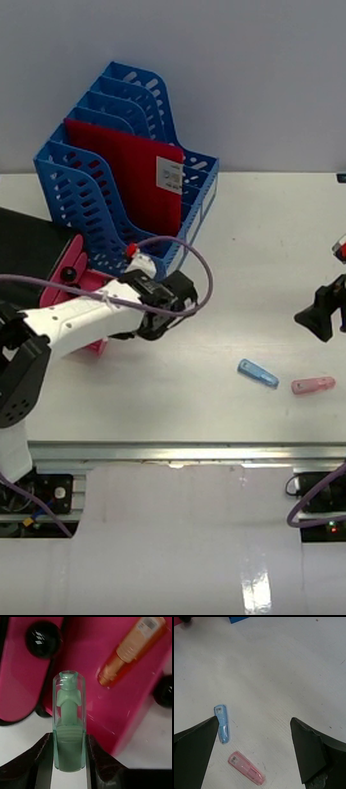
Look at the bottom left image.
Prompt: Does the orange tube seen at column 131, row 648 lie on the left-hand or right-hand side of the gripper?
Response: Right.

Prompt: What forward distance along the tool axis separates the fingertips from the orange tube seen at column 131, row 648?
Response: 8.2 centimetres.

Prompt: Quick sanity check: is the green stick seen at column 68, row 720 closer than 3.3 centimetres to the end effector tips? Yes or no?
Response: Yes.

